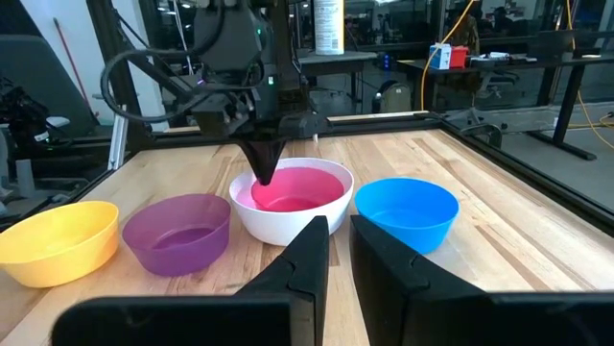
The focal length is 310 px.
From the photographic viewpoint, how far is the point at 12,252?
0.340 metres

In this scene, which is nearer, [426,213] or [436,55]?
[426,213]

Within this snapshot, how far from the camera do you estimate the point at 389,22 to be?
3302 mm

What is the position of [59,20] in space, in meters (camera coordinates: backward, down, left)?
(-2.803, -1.393, 2.284)

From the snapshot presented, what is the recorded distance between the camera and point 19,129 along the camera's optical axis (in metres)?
0.694

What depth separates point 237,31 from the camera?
0.963 feet

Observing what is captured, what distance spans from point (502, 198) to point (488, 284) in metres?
0.195

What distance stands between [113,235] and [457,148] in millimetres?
616

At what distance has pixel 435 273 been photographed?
2.56 inches

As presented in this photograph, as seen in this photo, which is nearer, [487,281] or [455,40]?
[487,281]

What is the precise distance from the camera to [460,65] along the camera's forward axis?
220.8 centimetres

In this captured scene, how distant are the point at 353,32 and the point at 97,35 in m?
3.121

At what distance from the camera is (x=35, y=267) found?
1.006 ft

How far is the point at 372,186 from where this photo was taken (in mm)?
406

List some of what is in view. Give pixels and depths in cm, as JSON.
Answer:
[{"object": "purple bowl", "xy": [177, 231], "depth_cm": 41.1}, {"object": "yellow bowl", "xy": [59, 239], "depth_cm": 38.8}, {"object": "blue bowl", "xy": [408, 211], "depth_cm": 41.5}, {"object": "white bowl", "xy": [287, 223], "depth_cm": 33.0}]

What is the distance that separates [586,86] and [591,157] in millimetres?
1456

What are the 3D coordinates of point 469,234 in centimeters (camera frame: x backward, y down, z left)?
(-37.9, 7.3, -19.2)

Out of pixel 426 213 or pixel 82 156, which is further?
pixel 82 156
